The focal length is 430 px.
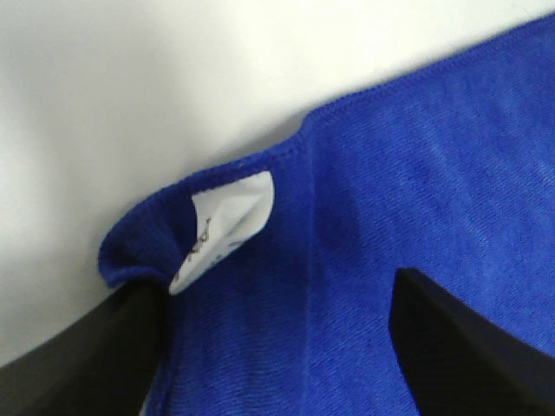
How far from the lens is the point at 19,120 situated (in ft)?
0.366

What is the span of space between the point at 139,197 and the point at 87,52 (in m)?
0.041

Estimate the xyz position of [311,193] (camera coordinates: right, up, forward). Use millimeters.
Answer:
(11, -1, 134)

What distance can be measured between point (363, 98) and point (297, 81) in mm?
23

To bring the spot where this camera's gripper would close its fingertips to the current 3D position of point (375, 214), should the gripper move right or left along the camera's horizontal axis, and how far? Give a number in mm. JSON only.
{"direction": "right", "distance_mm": 33}

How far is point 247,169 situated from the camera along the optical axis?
0.123 meters

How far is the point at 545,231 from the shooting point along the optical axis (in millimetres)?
168

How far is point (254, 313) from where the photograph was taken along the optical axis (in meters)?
0.125

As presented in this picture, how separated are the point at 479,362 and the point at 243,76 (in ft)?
0.320

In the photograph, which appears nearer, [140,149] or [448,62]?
[140,149]

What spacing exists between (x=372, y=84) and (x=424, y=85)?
0.062 ft

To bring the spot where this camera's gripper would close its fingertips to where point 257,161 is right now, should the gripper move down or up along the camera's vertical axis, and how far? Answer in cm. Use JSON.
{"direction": "up", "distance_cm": 4.0}

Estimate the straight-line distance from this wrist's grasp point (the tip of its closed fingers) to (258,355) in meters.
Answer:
0.017

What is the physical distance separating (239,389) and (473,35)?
148 millimetres

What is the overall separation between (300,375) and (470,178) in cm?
9.2

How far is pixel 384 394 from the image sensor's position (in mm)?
147

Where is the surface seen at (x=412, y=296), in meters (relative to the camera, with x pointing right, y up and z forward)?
(0.033, -0.026, 0.105)

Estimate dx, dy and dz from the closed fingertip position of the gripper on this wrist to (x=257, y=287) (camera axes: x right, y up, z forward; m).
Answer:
(-0.005, 0.003, 0.005)

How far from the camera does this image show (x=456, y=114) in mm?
156

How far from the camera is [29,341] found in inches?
4.51

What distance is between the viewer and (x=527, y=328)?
6.61 inches

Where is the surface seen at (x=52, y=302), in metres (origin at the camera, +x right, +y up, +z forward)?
(-0.060, -0.030, 0.116)

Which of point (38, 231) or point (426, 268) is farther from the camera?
point (426, 268)

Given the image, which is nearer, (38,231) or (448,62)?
(38,231)

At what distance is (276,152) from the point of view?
5.00 inches
